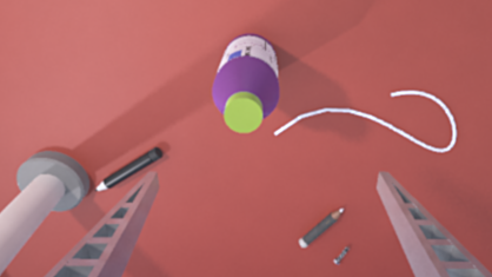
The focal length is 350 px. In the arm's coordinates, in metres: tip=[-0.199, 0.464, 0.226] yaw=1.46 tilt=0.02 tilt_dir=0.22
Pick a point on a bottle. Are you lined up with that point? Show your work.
Bottle: pixel (247, 83)
Going straight down, the gripper lands at: (265, 66)
Error right in the picture ≈ -0.014 m
Error up in the picture ≈ -0.007 m
Picture right, in the arm's axes = (cos(yaw), sin(yaw)) = (cos(1.46), sin(1.46)) = (0.111, 0.994)
Picture up, in the arm's axes = (-sin(yaw), cos(yaw)) = (-0.994, 0.111)
Move = error right × picture right + error up × picture up = -0.014 × (0.111, 0.994) + (-0.007) × (-0.994, 0.111) = (0.005, -0.015) m
Goal = tip + move = (-0.199, 0.464) + (0.005, -0.015) = (-0.194, 0.449) m
Length of the move = √(0.005² + (-0.015)²) = 0.016 m
Lined up (within 0.02 m)? 0.016 < 0.02, so yes
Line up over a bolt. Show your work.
Bolt: pixel (341, 255)
Going straight down, the gripper lands at: (265, 66)
Error right in the picture ≈ 0.118 m
Error up in the picture ≈ -0.335 m
Picture right, in the arm's axes = (cos(yaw), sin(yaw)) = (cos(1.46), sin(1.46)) = (0.111, 0.994)
Picture up, in the arm's axes = (-sin(yaw), cos(yaw)) = (-0.994, 0.111)
Move = error right × picture right + error up × picture up = 0.118 × (0.111, 0.994) + (-0.335) × (-0.994, 0.111) = (0.346, 0.080) m
Goal = tip + move = (-0.199, 0.464) + (0.346, 0.080) = (0.147, 0.544) m
Length of the move = √(0.346² + 0.080²) = 0.355 m
Lined up before the move (within 0.02 m)? 0.355 ≥ 0.02, so no
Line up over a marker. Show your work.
Marker: pixel (131, 169)
Going straight down, the gripper lands at: (265, 66)
Error right in the picture ≈ -0.179 m
Error up in the picture ≈ -0.168 m
Picture right, in the arm's axes = (cos(yaw), sin(yaw)) = (cos(1.46), sin(1.46)) = (0.111, 0.994)
Picture up, in the arm's axes = (-sin(yaw), cos(yaw)) = (-0.994, 0.111)
Move = error right × picture right + error up × picture up = -0.179 × (0.111, 0.994) + (-0.168) × (-0.994, 0.111) = (0.147, -0.197) m
Goal = tip + move = (-0.199, 0.464) + (0.147, -0.197) = (-0.052, 0.267) m
Length of the move = √(0.147² + (-0.197)²) = 0.246 m
Lined up before the move (within 0.02 m)? 0.246 ≥ 0.02, so no
